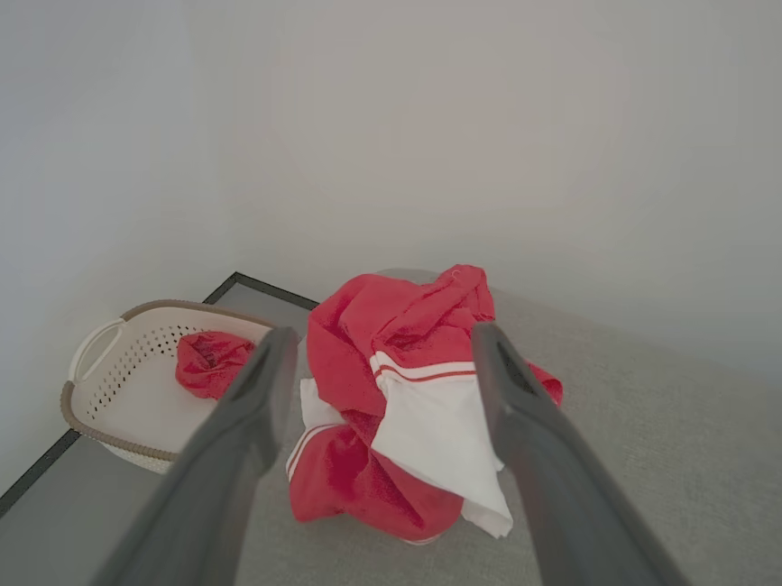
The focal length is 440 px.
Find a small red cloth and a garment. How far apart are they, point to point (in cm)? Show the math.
Small red cloth: pixel (213, 351), depth ≈ 71.2 cm
Garment: pixel (393, 463), depth ≈ 28.4 cm
Offset in the image plane ≈ 28.9 cm
Depth offset = 71.2 - 28.4 = 42.8 cm
Total distance = sqrt(offset in the image plane^2 + depth offset^2) = sqrt(28.9^2 + 42.8^2) = 51.6 cm
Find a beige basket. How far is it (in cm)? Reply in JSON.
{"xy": [128, 407], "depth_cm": 68.4}
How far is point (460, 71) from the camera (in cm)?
52.1
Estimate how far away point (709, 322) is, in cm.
58.9
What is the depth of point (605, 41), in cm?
44.5
